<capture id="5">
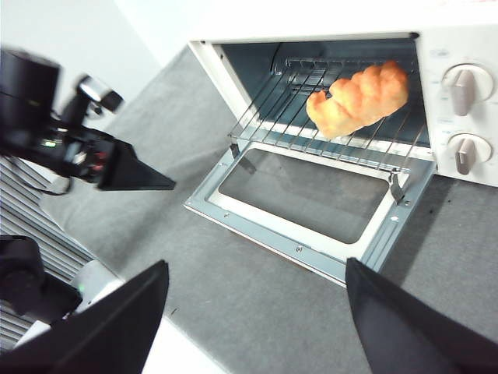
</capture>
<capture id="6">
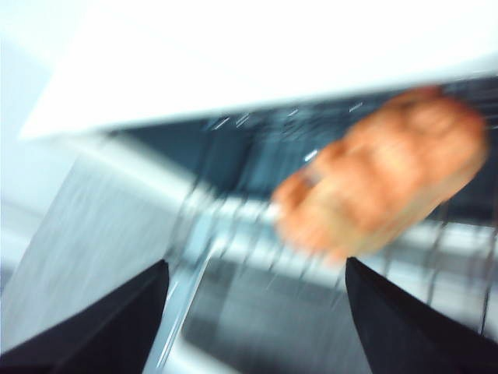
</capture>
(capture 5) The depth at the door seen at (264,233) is 42.7 cm.
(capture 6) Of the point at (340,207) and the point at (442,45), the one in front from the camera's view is the point at (442,45).
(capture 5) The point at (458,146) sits 31.9 cm from the camera.
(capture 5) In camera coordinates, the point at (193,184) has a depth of 59.8 cm.
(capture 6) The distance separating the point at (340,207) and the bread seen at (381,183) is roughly 2.1 cm.
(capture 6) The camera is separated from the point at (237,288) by 32.8 cm.
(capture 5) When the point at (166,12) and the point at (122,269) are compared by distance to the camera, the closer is the point at (122,269).
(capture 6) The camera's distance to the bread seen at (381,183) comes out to 15.4 cm.
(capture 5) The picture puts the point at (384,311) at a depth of 9.0 cm.
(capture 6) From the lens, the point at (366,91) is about 8.2 cm away.
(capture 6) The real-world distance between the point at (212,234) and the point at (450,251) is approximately 23.7 cm.
